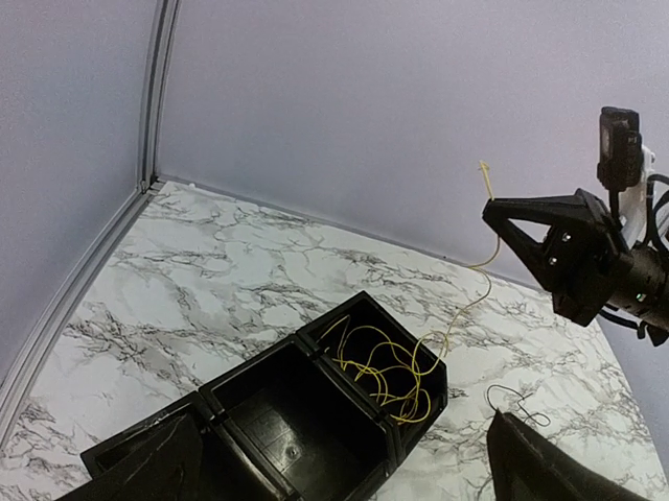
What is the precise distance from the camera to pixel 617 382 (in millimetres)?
619

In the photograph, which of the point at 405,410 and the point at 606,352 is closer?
the point at 405,410

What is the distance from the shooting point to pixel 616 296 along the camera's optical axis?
20.4 centimetres

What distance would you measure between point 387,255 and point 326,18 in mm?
433

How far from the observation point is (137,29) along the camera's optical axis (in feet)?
1.297

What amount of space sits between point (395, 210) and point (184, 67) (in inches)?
18.81

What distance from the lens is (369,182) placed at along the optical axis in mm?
647

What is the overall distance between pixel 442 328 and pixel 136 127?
2.085 feet

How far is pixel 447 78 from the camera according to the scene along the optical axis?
0.520 m

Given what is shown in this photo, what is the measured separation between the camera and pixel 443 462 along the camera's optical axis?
37.6 centimetres

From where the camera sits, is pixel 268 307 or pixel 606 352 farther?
pixel 606 352

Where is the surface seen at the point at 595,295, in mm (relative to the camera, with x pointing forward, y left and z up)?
(194, -171, -26)

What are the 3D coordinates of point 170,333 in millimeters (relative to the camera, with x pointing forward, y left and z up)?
(389, 206, -92)

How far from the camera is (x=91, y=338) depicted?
33.7 cm

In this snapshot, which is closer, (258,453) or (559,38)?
(258,453)

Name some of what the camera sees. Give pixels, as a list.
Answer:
- yellow cable (387, 370)

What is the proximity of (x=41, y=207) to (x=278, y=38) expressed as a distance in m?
0.424

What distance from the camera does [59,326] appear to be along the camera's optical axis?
332 mm
